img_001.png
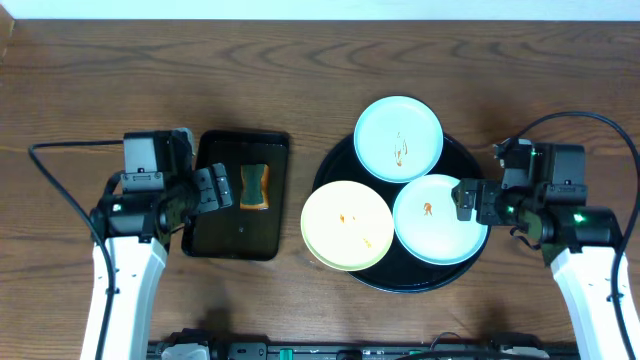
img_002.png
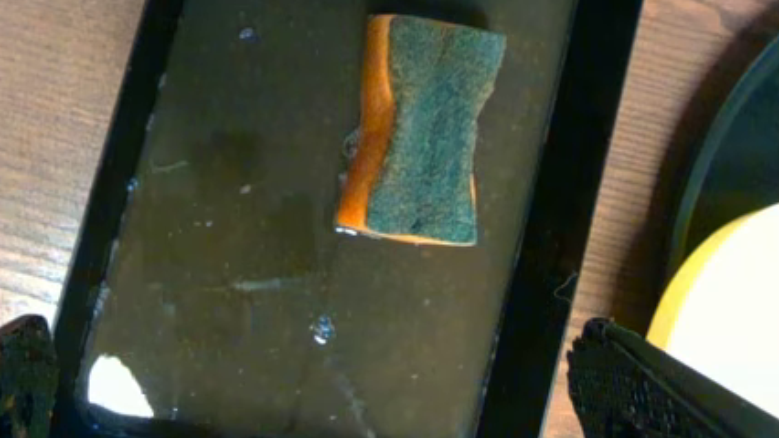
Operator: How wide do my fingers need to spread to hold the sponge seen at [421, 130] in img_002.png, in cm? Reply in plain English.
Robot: roughly 4.7 cm
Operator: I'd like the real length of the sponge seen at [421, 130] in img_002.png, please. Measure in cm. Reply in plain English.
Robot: About 8.9 cm, I think.
